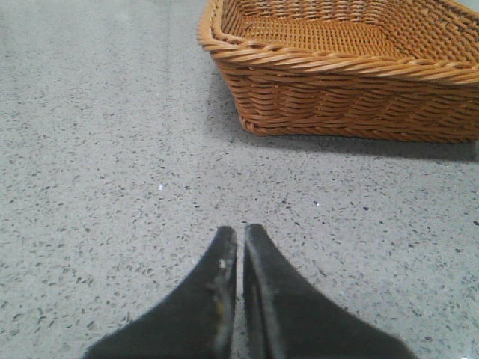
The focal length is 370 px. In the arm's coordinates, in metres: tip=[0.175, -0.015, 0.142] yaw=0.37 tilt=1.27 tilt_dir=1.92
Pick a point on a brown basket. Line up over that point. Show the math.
Brown basket: pixel (371, 69)
Going straight down, the gripper lands at: (226, 332)
Error right in the picture ~ 0.067 m
Error up in the picture ~ 0.118 m
Picture right, in the arm's axes = (cos(yaw), sin(yaw)) = (cos(0.37), sin(0.37)) = (0.932, 0.362)
Picture up, in the arm's axes = (-sin(yaw), cos(yaw)) = (-0.362, 0.932)
Move = error right * picture right + error up * picture up = 0.067 * (0.932, 0.362) + 0.118 * (-0.362, 0.932) = (0.020, 0.134) m
Target = tip + move = (0.175, -0.015) + (0.020, 0.134) = (0.195, 0.119) m
Length of the move = sqrt(0.020**2 + 0.134**2) = 0.135 m
Lined up before moving (within 0.02 m)? 0.135 >= 0.02, so no
